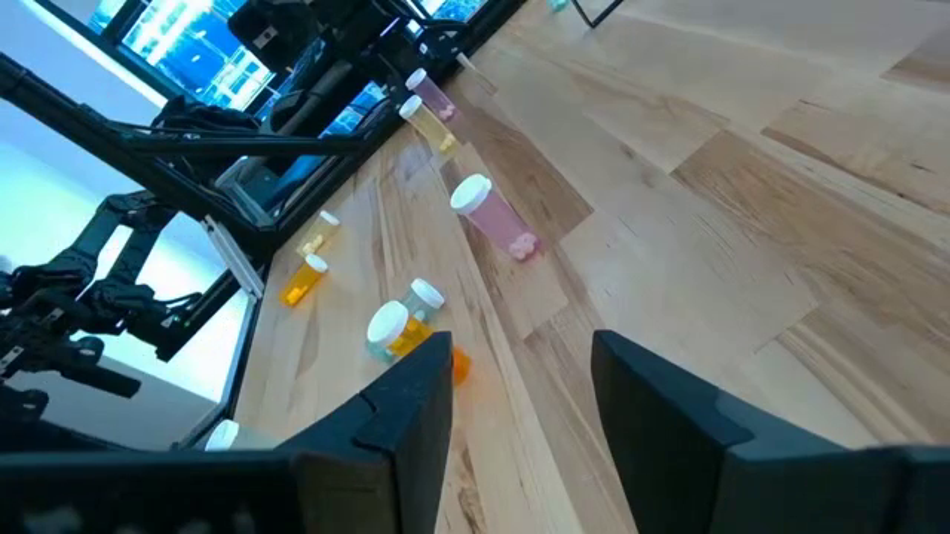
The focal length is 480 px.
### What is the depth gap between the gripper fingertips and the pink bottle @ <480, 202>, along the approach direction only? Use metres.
0.184

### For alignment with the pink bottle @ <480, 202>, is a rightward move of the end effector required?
Nope.

